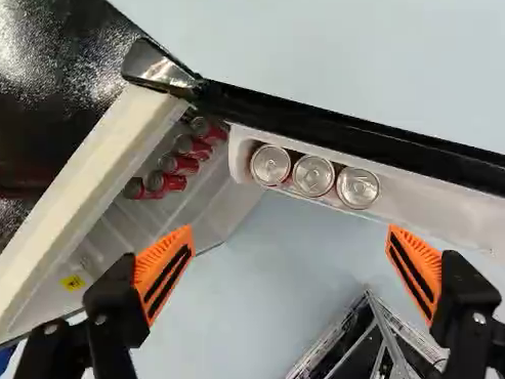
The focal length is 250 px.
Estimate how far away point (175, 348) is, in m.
1.04
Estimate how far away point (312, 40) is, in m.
1.08
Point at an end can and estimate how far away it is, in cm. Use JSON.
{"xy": [359, 187], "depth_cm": 30.7}
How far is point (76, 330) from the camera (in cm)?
10.5
